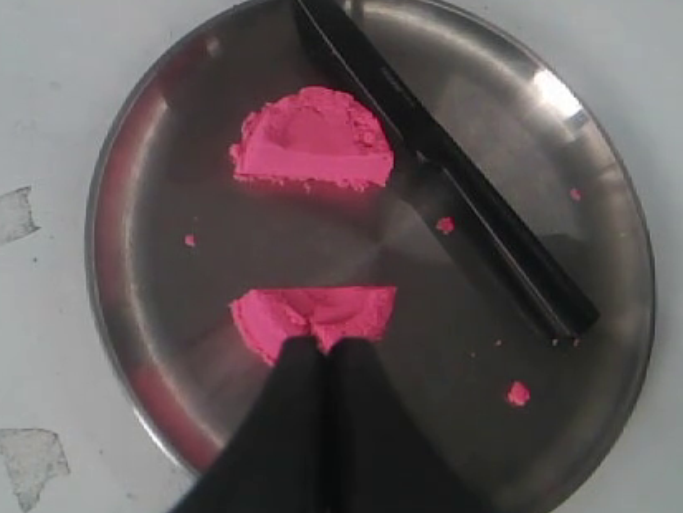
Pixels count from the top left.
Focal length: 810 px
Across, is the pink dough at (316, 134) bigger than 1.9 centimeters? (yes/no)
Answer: yes
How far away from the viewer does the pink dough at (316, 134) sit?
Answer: 36.2 centimeters
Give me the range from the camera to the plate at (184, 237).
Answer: 35.5 centimeters
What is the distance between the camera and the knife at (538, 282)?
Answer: 37.7 centimeters
